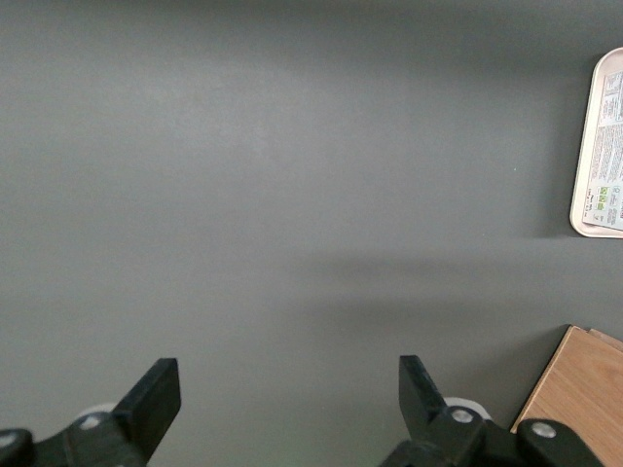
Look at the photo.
1. From where this photo was taken, how far away is the spot at x=486, y=387, in millimetres?
626 mm
2. Guess how far the spot at x=495, y=79 is from the lens. (in millimetres)
526 mm
3. Quick one: depth of the spot at x=339, y=191, in millimetres?
557 mm
4. What's the z-distance of the spot at x=108, y=309 from the camera, in millimetres?
592 mm
